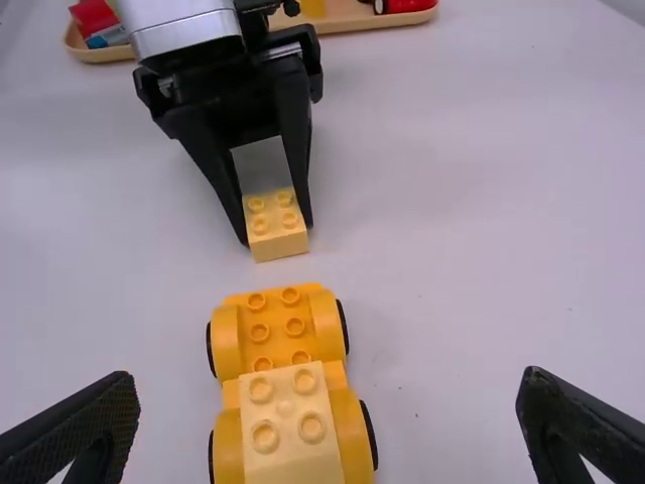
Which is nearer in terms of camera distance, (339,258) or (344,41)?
(339,258)

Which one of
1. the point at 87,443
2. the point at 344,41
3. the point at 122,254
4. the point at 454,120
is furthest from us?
the point at 344,41

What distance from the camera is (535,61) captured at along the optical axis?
0.36 meters

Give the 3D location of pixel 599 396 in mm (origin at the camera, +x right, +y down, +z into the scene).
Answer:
(125, 68, 178)

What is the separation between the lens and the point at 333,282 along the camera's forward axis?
217 millimetres

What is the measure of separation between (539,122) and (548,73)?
82mm

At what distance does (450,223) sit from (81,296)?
217 mm

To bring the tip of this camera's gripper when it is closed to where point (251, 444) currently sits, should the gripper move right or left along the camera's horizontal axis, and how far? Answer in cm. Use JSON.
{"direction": "left", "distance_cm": 2.5}

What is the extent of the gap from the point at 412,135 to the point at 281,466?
24.2 cm

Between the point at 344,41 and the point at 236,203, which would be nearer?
the point at 236,203

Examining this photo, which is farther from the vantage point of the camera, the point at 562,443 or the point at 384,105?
the point at 384,105

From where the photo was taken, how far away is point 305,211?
0.722ft

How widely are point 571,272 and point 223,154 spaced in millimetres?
204

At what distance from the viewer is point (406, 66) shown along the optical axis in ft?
1.18

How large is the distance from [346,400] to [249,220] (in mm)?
115

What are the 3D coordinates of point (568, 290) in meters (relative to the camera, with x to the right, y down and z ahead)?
(0.132, 0.024, 0.211)

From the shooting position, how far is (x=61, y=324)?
204 mm

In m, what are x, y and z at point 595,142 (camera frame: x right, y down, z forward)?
(0.201, -0.077, 0.290)

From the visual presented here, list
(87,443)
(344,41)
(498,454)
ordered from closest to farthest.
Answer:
(87,443)
(498,454)
(344,41)

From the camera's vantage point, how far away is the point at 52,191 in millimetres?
266

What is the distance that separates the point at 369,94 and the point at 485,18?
0.20 m

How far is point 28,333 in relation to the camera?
20.1 centimetres

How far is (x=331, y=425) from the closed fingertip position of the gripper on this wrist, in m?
0.05

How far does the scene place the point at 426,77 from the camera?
1.142 ft

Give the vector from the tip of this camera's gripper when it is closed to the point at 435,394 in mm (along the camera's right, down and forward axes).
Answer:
(50, 33, 85)

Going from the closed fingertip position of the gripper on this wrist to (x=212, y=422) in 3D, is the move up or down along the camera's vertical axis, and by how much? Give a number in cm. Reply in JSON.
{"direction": "down", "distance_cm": 4.3}

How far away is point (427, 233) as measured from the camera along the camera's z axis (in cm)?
23.8
